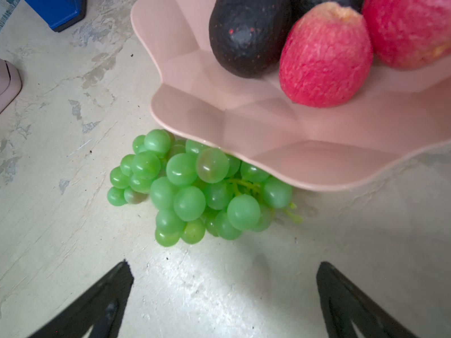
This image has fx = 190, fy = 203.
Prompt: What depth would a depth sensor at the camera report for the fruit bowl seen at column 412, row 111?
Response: 11.0 cm.

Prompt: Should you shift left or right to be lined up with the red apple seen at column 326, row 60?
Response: Right.

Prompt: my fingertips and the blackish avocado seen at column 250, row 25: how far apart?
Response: 14.3 cm.

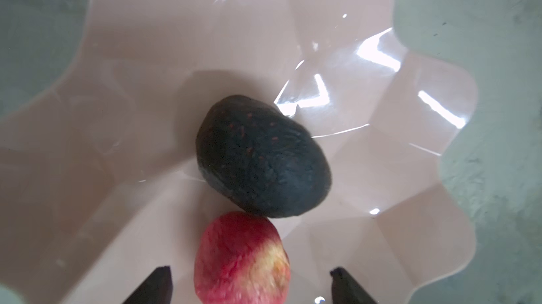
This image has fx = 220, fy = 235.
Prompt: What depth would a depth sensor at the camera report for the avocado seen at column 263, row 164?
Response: 10.4 cm.

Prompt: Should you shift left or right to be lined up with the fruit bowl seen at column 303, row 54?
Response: Right.

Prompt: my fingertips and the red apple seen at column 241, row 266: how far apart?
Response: 1.6 cm.

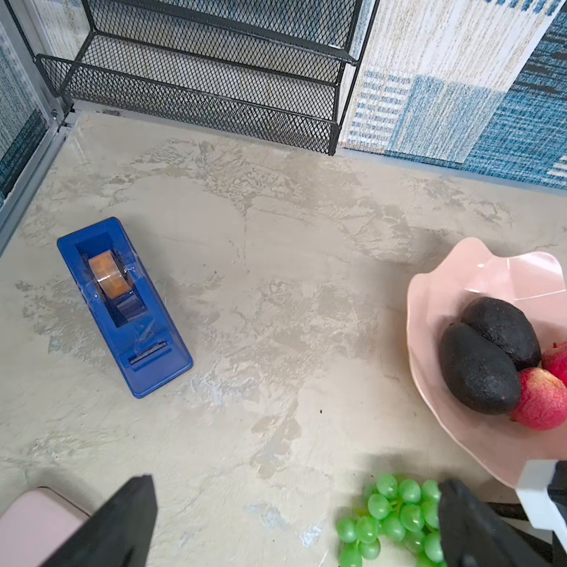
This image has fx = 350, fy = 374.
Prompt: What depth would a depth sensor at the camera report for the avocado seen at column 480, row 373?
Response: 33.2 cm.

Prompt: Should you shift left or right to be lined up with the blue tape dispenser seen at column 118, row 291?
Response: Left.

